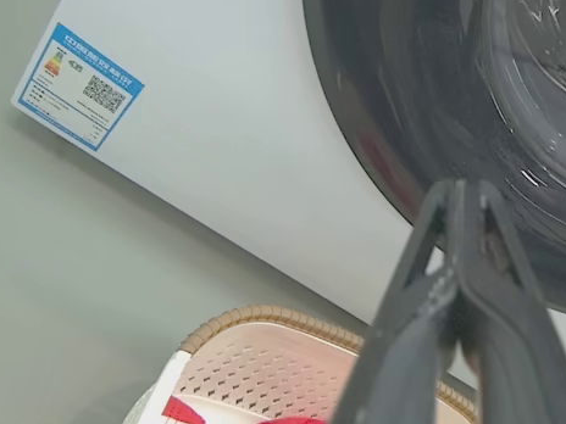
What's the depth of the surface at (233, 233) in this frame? 56.8 centimetres from the camera.
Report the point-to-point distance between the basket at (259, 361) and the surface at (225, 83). Straight line: 20.9 centimetres.
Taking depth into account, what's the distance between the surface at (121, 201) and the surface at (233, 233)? approx 9.9 centimetres
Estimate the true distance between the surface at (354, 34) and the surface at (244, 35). About 8.8 centimetres.
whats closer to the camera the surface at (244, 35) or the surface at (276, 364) The surface at (244, 35) sits closer.
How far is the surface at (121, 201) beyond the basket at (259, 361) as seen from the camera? The surface at (121, 201) is farther by 9.7 centimetres.
